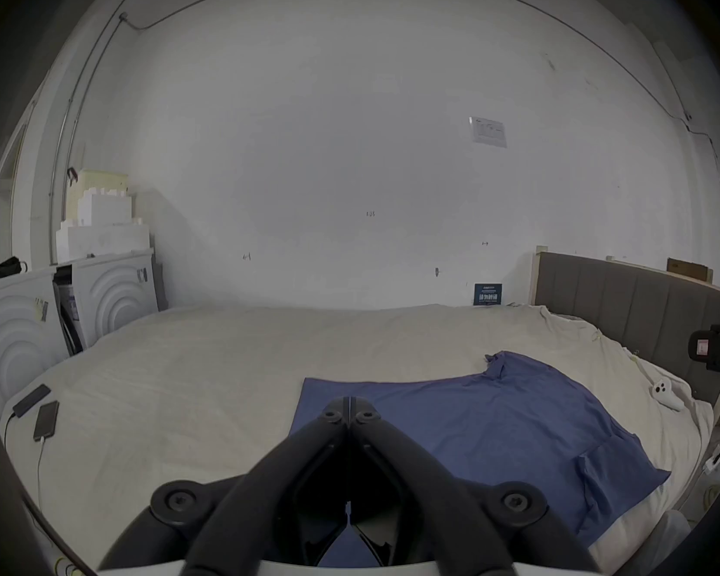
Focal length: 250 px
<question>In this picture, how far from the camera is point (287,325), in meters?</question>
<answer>0.900 m.</answer>
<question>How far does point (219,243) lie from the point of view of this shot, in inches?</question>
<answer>46.0 in.</answer>
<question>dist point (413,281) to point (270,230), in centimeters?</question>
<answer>76.4 cm.</answer>
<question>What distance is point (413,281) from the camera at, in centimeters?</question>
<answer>121.5 cm.</answer>
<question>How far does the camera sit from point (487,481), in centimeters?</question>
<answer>26.0 cm.</answer>
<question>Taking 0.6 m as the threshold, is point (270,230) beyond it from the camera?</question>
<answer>Yes.</answer>
